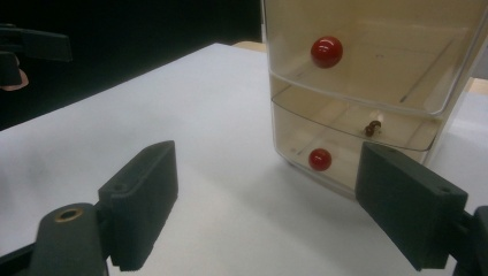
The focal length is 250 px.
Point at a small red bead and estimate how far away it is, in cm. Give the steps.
Location: (319, 158)
Opposite edges: (319, 148), (319, 170)
Apparent span = 170 - 148 = 22 px
Physical span ≈ 1.6 cm
Depth = focal length · physical span / apparent span = 250 · 1.6 / 22 = 18.2 cm
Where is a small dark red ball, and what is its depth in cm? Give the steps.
Location: (326, 51)
Opposite edges: (311, 51), (342, 51)
Apparent span = 342 - 311 = 31 px
Physical span ≈ 1.6 cm
Depth = focal length · physical span / apparent span = 250 · 1.6 / 31 = 12.9 cm
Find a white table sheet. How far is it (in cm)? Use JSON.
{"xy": [259, 222], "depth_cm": 21.8}
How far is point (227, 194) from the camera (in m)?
0.25
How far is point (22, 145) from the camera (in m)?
0.37
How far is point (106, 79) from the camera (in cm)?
51.3
